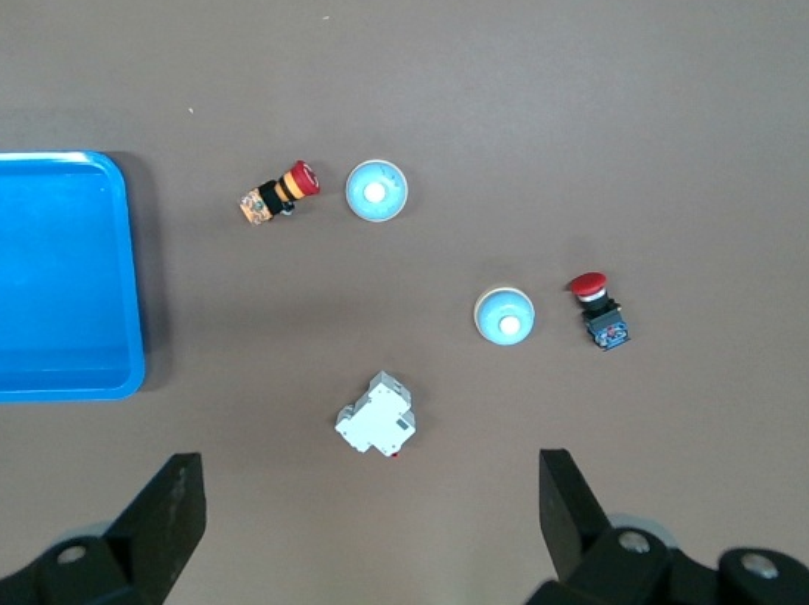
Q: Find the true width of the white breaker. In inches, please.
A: 3.3
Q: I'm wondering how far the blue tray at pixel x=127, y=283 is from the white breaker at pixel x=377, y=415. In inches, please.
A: 11.5
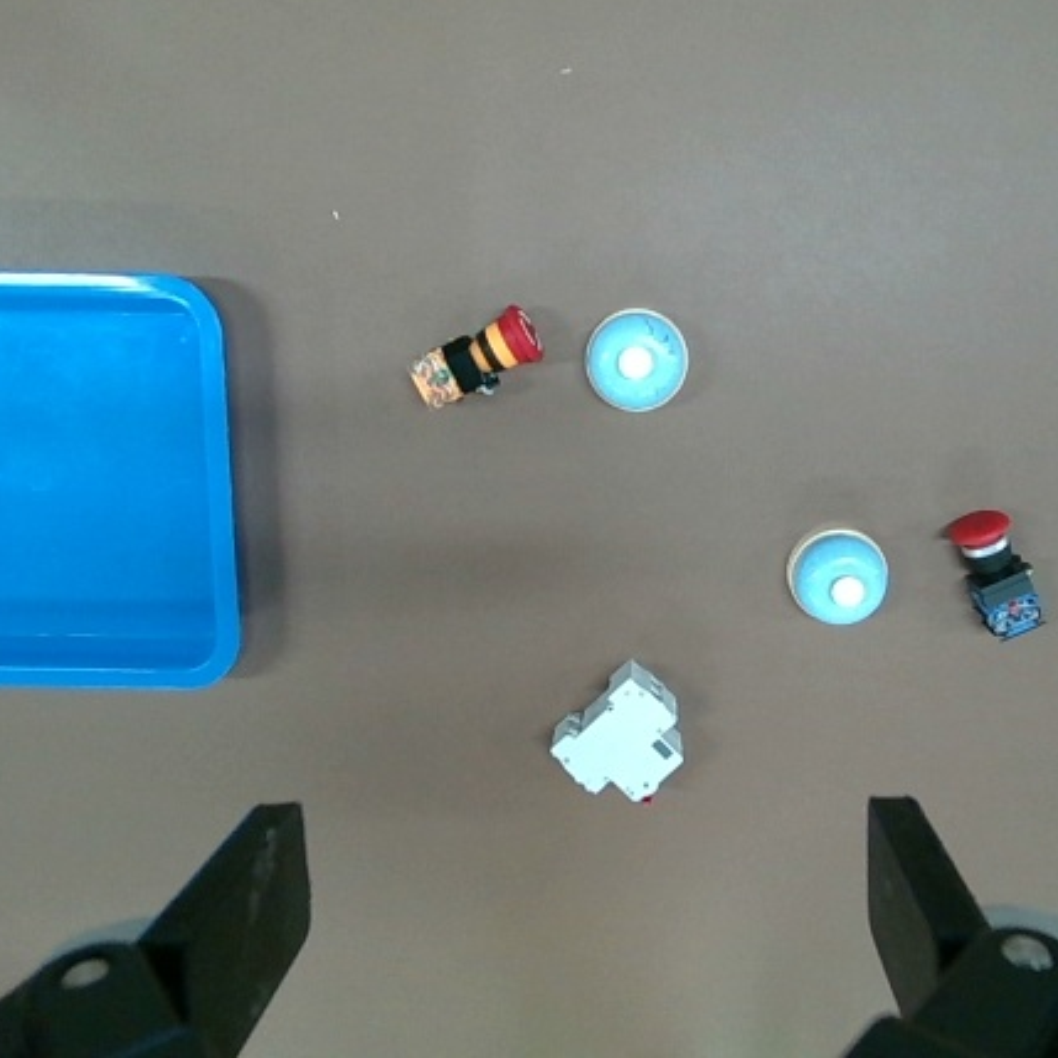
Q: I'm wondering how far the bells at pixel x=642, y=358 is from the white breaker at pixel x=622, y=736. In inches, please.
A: 9.5
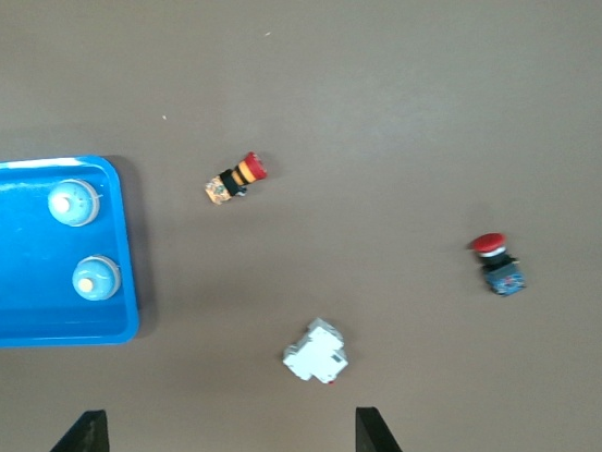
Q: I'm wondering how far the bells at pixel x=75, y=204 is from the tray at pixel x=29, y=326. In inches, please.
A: 8.7
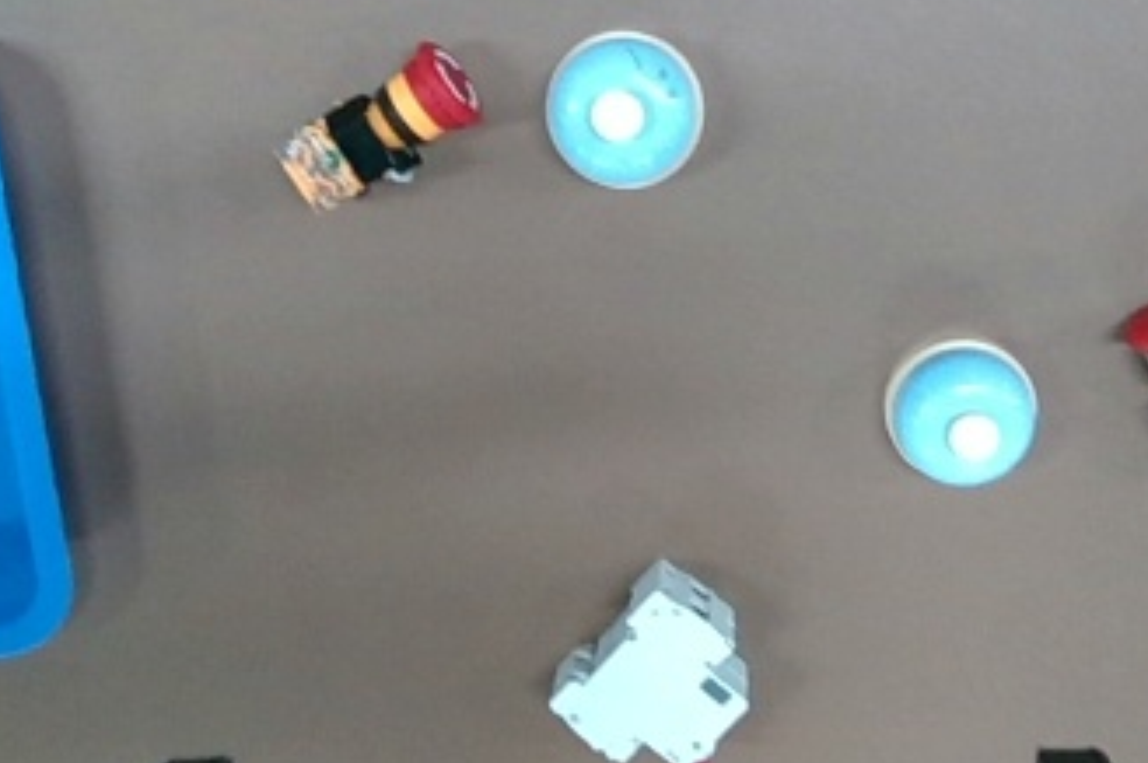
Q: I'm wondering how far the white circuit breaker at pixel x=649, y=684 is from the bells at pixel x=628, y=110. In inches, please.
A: 9.6
